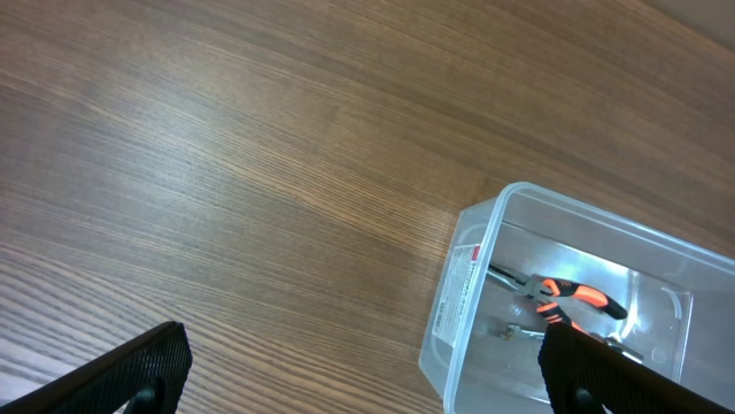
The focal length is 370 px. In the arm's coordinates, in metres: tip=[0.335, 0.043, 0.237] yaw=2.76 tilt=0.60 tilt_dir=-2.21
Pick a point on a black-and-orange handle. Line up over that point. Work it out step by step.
Black-and-orange handle: at (565, 288)
Spot straight below the gripper: (319, 277)
Error right in the picture ≈ 0.246 m
Error up in the picture ≈ -0.011 m
Picture right, in the arm's axes = (cos(yaw), sin(yaw)) = (cos(2.76), sin(2.76)) = (-0.928, 0.372)
Picture up, in the arm's axes = (-sin(yaw), cos(yaw)) = (-0.372, -0.928)
Move = error right × picture right + error up × picture up = 0.246 × (-0.928, 0.372) + (-0.011) × (-0.372, -0.928) = (-0.224, 0.102) m
Goal = tip + move = (0.335, 0.043) + (-0.224, 0.102) = (0.111, 0.145) m
Length of the move = √((-0.224)² + 0.102²) = 0.246 m
Lined up already (within 0.02 m)? 0.246 ≥ 0.02, so no
